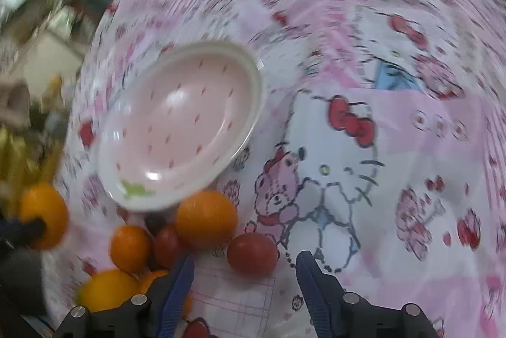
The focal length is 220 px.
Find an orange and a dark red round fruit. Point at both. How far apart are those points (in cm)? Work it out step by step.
Orange: at (207, 218), depth ≈ 14.0 cm
Dark red round fruit: at (253, 255), depth ≈ 13.5 cm
Gap across the image ≈ 3.7 cm
Depth gap = 14.0 - 13.5 = 0.5 cm
Straight-line distance = √(gap across the image² + depth gap²) = √(3.7² + 0.5²) = 3.7 cm
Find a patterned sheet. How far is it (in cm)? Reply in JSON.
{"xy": [390, 158], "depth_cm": 13.4}
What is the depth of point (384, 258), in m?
0.122
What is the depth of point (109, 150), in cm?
21.6
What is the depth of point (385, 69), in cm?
14.5
